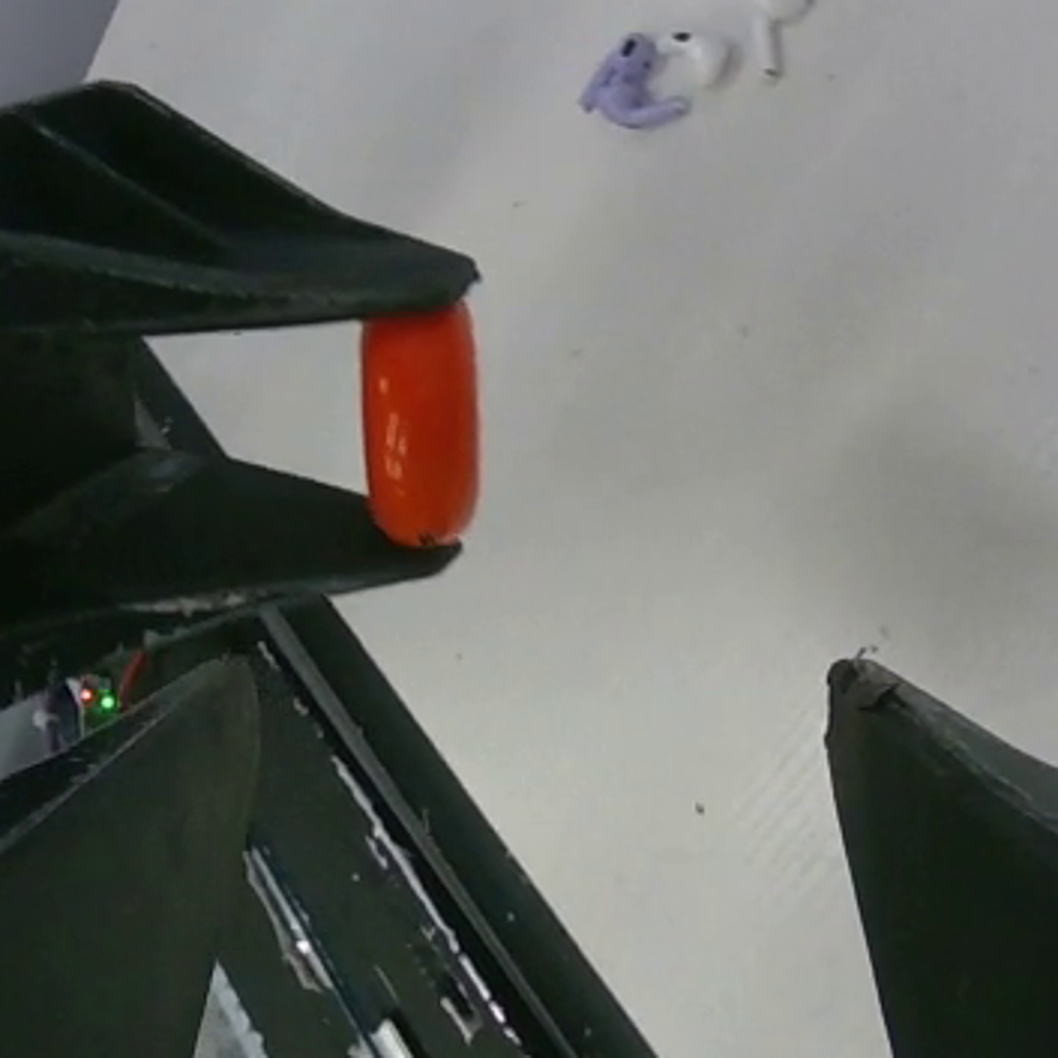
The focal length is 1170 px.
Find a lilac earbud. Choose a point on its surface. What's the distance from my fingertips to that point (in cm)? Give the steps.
Where the fingertips would meet: at (539, 681), depth ≈ 14.9 cm
Lilac earbud: at (618, 94), depth ≈ 39.9 cm
Forward = object depth − fingertip depth = 39.9 − 14.9 = 25.0 cm
Right of the fingertips ≈ 2.4 cm
Down from the fingertips ≈ -17.2 cm
Total distance = √(forward² + right² + down²) = √(25.0² + 2.4² + (-17.2)²) = 30.4 cm
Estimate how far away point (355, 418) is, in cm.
48.8
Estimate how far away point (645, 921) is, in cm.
37.7
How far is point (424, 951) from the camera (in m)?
0.433
